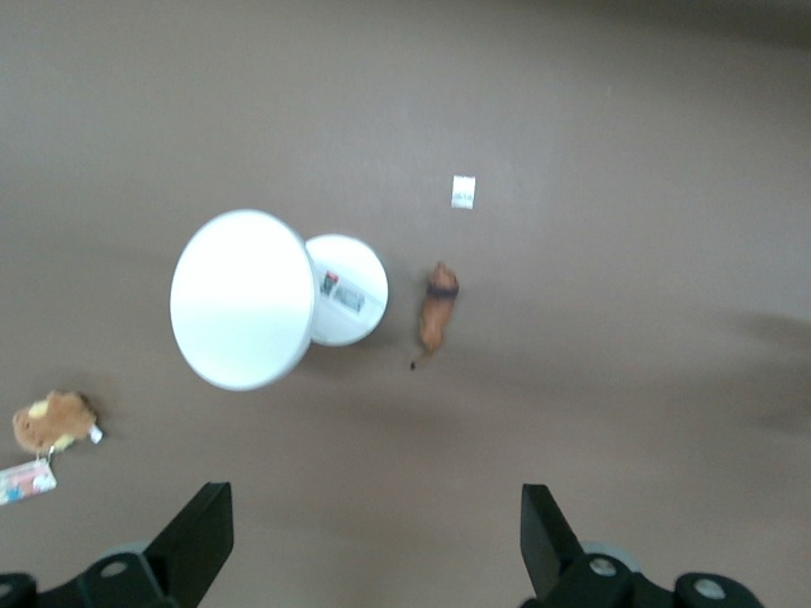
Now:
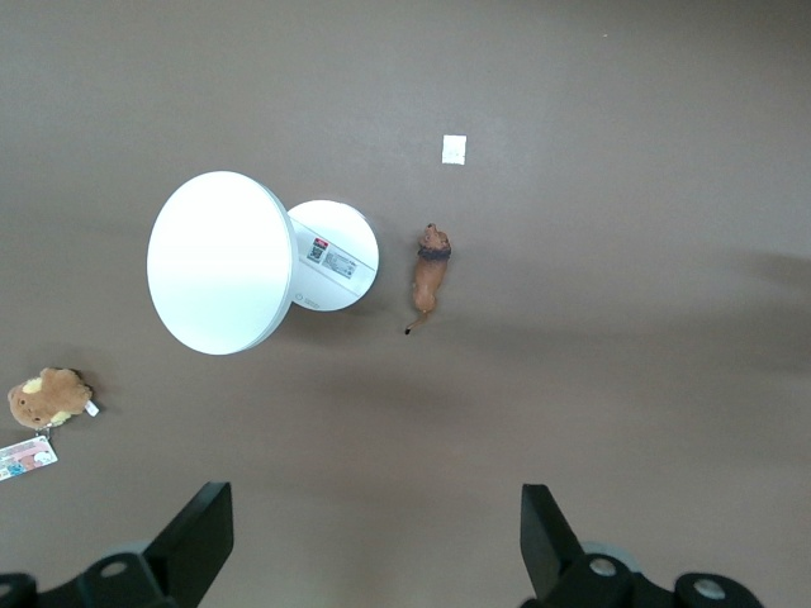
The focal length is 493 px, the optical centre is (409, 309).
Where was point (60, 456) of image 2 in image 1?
[59, 481]
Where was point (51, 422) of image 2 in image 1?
[54, 446]
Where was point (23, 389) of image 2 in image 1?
[29, 412]
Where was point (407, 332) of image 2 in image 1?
[412, 366]
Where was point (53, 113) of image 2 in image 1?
[78, 144]
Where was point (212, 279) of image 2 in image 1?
[234, 314]
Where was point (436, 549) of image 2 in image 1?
[434, 585]
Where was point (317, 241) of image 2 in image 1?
[328, 275]
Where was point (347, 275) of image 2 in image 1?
[357, 309]
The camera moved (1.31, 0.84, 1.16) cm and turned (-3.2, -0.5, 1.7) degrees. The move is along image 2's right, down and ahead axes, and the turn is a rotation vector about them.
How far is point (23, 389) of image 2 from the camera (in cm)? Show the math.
In image 1: (29, 412)
Lens distortion: small
With the camera's turn undone = (29, 412) rotated by (3.2, 0.5, -1.7) degrees = (43, 394)
Shift in x = 43 - 23 = 20 px
Pixels from centre = 43 - 409 = -366 px
Depth = (focal length × move right - pixels from centre × move ahead) / shift = (493 × 1.31 - (-366) × 1.16) / 20 = (645.83 - (-424.56)) / 20 = 1070.39 / 20 = 53.5 cm
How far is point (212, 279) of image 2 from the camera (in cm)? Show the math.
In image 1: (234, 314)
Lens distortion: small
With the camera's turn undone = (234, 314) rotated by (3.2, 0.5, -1.7) degrees = (239, 292)
Shift in x = 239 - 212 = 27 px
Pixels from centre = 239 - 409 = -170 px
Depth = (focal length × move right - pixels from centre × move ahead) / shift = (493 × 1.31 - (-170) × 1.16) / 27 = (645.83 - (-197.2)) / 27 = 843.03 / 27 = 31.2 cm
